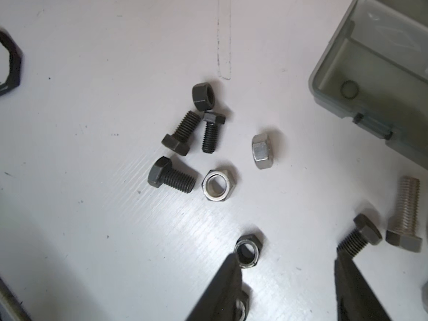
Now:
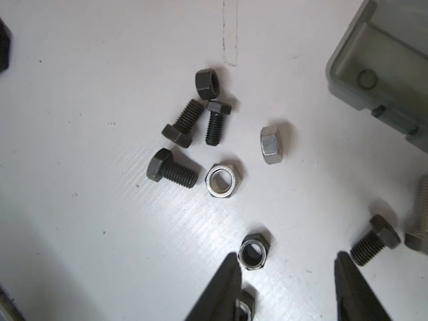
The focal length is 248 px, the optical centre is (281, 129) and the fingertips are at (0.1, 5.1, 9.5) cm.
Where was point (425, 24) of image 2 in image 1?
[398, 40]
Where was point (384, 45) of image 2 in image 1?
[365, 58]
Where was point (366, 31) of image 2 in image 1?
[347, 45]
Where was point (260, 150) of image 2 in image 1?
[251, 156]
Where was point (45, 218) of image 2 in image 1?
[53, 225]
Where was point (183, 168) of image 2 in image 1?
[181, 174]
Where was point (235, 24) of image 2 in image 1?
[229, 41]
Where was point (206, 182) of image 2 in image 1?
[203, 187]
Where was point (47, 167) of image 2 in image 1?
[54, 177]
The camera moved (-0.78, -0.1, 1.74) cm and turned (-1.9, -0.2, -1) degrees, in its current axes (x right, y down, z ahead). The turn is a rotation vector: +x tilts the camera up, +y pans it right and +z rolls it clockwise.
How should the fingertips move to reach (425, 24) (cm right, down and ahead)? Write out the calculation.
Same point in image 1: (398, 40)
Lens distortion: small
With the camera's turn undone = (398, 40) rotated by (1.9, 0.2, 1) degrees = (402, 33)
Shift in x = 402 - 425 = -23 px
Pixels from centre = 402 - 281 = 121 px
Depth = (focal length * move right - pixels from centre * move ahead) / shift = (248 * (-0.78) - 121 * 1.74) / (-23) = (-193.44 - 210.54) / (-23) = -403.98 / (-23) = 17.6 cm
Right of the camera ≈ 10.2 cm
Down from the camera ≈ -7.0 cm
Offset = (right, down, depth) - fingertips = (10.2, -7.0, 17.6) - (0.1, 5.1, 9.5) = (10.1, -12.1, 8.1) cm
Between the fingers? no
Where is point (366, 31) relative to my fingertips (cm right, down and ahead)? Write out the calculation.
Same point in image 1: (347, 45)
Lens distortion: small
With the camera's turn undone = (347, 45) rotated by (1.9, 0.2, 1) degrees = (350, 37)
Shift in x = 350 - 366 = -16 px
Pixels from centre = 350 - 281 = 69 px
Depth = (focal length * move right - pixels from centre * move ahead) / shift = (248 * (-0.78) - 69 * 1.74) / (-16) = (-193.44 - 120.06) / (-16) = -313.5 / (-16) = 19.6 cm
Right of the camera ≈ 6.7 cm
Down from the camera ≈ -7.3 cm
Offset = (right, down, depth) - fingertips = (6.7, -7.3, 19.6) - (0.1, 5.1, 9.5) = (6.6, -12.4, 10.1) cm
Between the fingers? no
